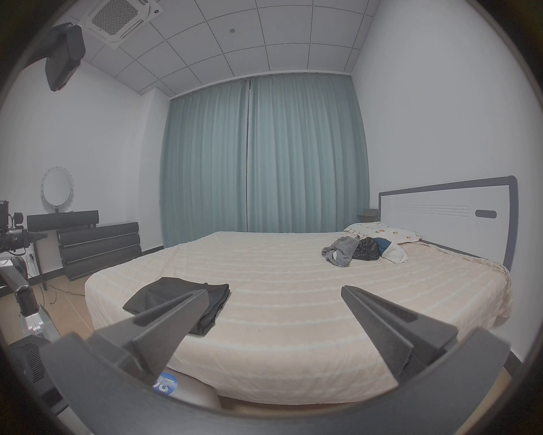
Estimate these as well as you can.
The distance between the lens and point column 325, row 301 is 41cm.
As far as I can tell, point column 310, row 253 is 88cm from the camera.
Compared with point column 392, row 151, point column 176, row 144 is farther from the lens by 90cm.
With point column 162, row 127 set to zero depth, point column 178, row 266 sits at -138cm.
